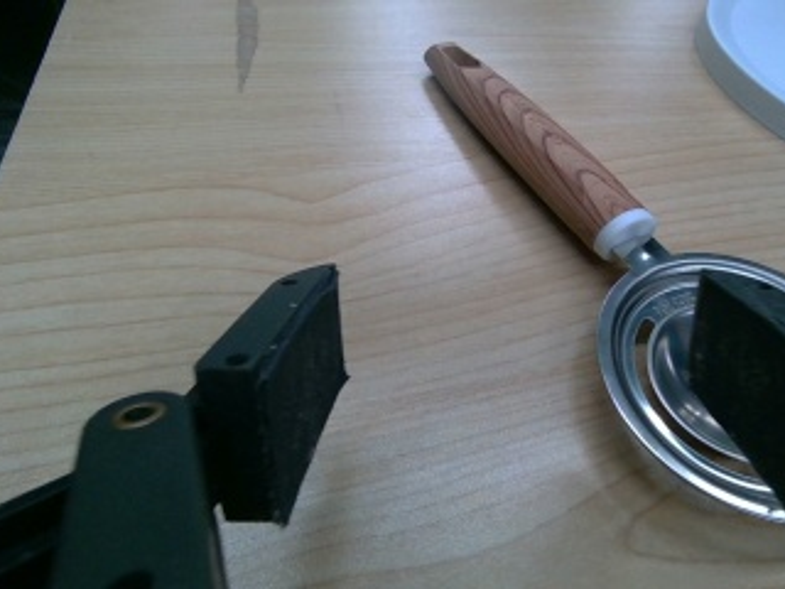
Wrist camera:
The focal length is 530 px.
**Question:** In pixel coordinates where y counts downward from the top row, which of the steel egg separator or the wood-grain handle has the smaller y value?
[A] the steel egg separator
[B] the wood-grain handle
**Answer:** B

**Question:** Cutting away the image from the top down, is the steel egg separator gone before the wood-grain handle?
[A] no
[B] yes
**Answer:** A

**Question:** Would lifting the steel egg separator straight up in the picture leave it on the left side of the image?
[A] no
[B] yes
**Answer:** A

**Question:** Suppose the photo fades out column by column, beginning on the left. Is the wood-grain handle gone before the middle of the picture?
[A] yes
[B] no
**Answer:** B

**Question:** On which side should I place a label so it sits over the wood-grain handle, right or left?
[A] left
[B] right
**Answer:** B

